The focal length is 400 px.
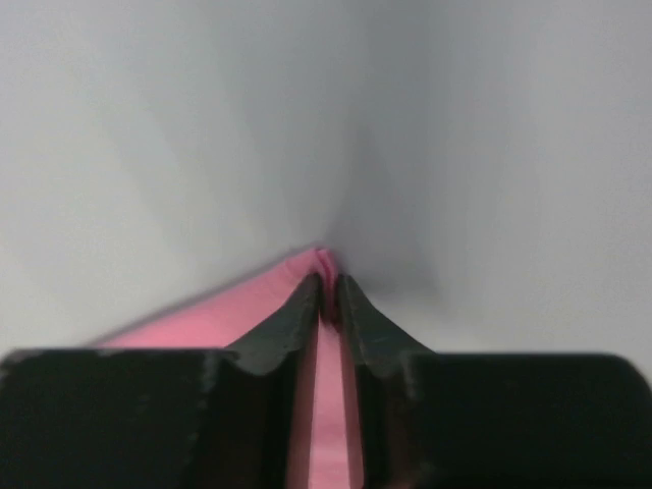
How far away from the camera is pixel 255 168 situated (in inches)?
6.41

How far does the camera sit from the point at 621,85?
12.3 cm

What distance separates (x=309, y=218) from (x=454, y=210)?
0.198 ft

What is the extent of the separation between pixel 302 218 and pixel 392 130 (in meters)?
0.053

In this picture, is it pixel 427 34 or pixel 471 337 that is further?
pixel 471 337

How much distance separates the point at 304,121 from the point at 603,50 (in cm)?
10.3

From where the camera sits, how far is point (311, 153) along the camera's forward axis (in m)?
0.155

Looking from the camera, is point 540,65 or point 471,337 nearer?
point 540,65

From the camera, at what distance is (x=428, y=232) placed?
15.8cm

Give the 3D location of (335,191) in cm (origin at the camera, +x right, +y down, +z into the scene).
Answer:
(0.2, -2.0, 15.9)

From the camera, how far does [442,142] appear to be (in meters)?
0.142

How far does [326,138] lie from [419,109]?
0.120 ft

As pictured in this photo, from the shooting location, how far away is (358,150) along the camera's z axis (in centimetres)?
15.0

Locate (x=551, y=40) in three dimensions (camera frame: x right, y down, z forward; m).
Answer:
(0.071, -0.064, 0.122)

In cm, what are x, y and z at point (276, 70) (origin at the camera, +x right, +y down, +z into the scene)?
(-2.1, -6.4, 14.4)

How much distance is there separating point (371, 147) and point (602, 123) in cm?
8.0

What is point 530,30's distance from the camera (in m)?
0.122

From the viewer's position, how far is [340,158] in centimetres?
15.3

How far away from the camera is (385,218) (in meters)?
0.159

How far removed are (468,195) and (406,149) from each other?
3.0 cm
